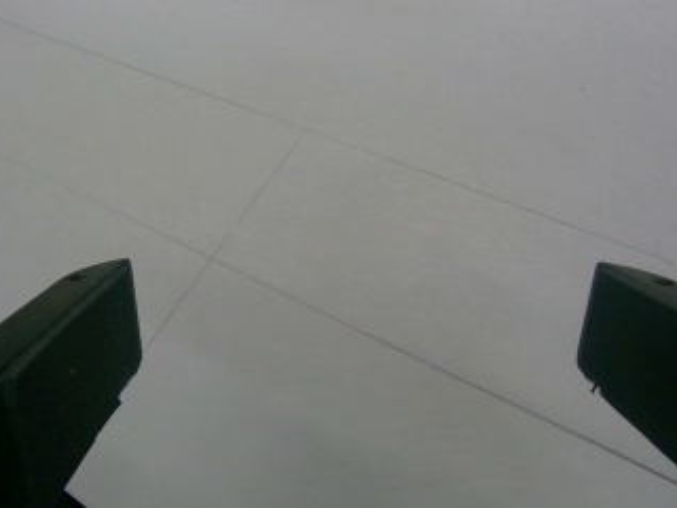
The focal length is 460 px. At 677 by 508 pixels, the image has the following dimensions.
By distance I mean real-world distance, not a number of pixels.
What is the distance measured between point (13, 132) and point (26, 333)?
263 millimetres

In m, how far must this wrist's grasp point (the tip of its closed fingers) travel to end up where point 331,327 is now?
0.092

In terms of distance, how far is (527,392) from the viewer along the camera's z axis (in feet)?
0.613

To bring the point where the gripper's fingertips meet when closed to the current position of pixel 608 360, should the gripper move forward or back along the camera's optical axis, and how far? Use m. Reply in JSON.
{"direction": "back", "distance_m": 0.022}

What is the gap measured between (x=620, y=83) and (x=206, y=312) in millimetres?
263

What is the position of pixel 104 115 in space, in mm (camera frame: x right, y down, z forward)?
(-140, -83, 268)

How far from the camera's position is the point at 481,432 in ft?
0.590

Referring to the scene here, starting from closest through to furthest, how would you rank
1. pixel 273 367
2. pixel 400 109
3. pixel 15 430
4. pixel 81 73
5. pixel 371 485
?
pixel 15 430
pixel 371 485
pixel 273 367
pixel 400 109
pixel 81 73

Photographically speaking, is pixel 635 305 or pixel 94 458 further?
pixel 94 458

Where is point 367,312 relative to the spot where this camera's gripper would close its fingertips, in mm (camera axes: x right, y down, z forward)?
(10, 19, 92)

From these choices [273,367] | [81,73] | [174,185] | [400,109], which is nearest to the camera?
[273,367]

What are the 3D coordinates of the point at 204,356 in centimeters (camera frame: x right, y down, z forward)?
(-5.8, 4.4, 19.5)

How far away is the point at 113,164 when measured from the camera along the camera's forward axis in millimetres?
249

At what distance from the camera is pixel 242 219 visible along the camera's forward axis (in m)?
0.229

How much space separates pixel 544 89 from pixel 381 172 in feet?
0.370

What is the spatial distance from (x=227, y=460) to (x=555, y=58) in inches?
11.21

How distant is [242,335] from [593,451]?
0.145 metres

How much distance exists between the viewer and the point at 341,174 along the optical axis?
24.2 centimetres

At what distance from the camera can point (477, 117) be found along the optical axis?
0.853ft

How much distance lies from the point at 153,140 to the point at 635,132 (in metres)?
0.264

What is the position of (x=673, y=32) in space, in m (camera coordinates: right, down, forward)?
(0.206, -0.136, 0.292)

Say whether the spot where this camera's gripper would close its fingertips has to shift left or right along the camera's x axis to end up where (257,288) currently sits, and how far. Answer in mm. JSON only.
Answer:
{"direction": "left", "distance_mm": 40}

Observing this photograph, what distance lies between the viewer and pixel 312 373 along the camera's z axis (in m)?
0.192

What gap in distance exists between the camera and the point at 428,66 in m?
0.282

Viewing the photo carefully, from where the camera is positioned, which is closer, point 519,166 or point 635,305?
point 635,305

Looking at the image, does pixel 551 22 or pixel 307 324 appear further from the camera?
pixel 551 22

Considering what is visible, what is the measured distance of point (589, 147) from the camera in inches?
9.77
